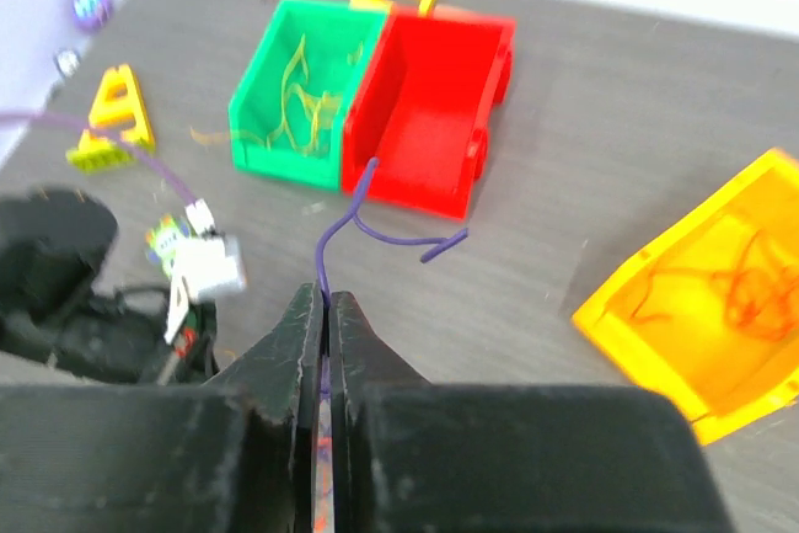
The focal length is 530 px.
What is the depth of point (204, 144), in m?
0.61
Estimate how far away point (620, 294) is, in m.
0.41
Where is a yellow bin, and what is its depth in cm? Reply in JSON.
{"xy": [718, 316], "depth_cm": 41.5}
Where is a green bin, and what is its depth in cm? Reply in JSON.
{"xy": [323, 31], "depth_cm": 56.6}
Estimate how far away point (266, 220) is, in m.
0.55
